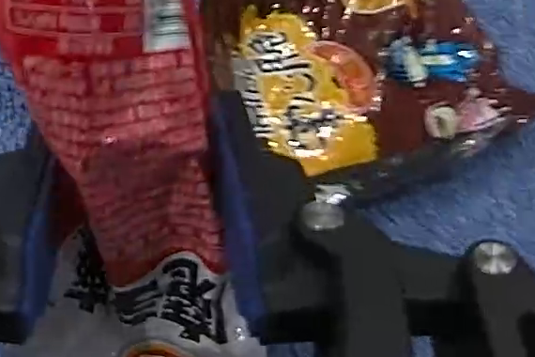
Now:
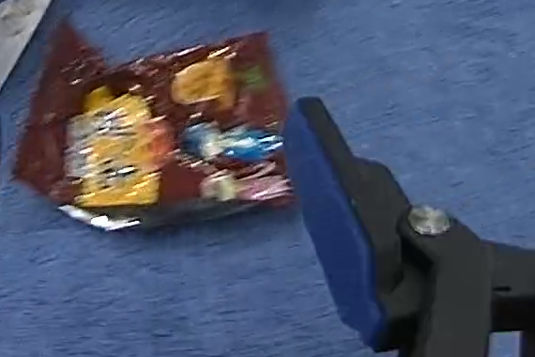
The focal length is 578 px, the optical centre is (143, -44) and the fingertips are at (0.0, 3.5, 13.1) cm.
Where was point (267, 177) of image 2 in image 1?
[476, 100]
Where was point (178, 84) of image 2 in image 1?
out of view
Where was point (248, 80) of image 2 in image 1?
out of view
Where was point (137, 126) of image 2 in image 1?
[307, 54]
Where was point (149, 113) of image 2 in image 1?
[314, 35]
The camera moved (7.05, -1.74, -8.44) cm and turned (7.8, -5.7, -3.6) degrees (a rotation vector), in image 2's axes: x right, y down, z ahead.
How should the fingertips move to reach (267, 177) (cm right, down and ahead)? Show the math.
Match in image 1: (476, 100)
Lens distortion: too large to triangulate
Depth ≈ 22.7 cm
Right of the camera ≈ 5.3 cm
Down from the camera ≈ 9.3 cm
Offset = (right, down, depth) − fingertips = (5.3, 9.3, 22.7) − (0.0, 3.5, 13.1) = (5.3, 5.8, 9.6) cm
Between the fingers? no
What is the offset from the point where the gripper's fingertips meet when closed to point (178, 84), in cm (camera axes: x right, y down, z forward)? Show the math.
Match in image 1: out of view, so can't triangulate
Depth ≈ 26.2 cm
Right of the camera = (x − centre x) × depth ÷ focal length = (178 − 143) × 26.2 ÷ 578 = 1.6 cm
Down from the camera = (y − centre y) × depth ÷ focal length = (84 − (-44)) × 26.2 ÷ 578 = 5.8 cm
Offset = (right, down, depth) − fingertips = (1.6, 5.8, 26.2) − (0.0, 3.5, 13.1) = (1.6, 2.3, 13.1) cm
Between the fingers? no
